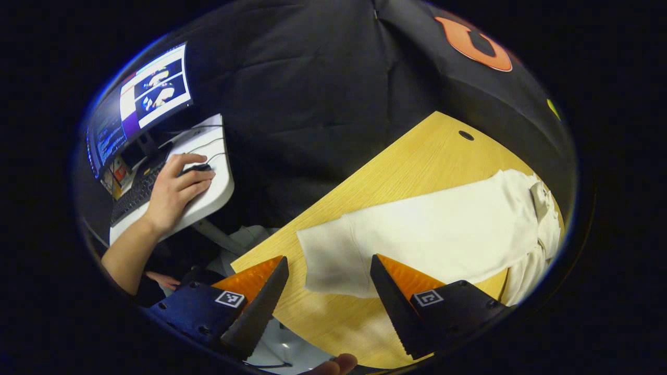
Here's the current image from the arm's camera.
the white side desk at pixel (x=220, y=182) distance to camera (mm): 222
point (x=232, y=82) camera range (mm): 413
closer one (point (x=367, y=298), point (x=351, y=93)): point (x=367, y=298)
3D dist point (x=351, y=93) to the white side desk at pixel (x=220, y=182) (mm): 587
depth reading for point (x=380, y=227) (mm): 175
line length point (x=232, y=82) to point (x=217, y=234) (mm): 708
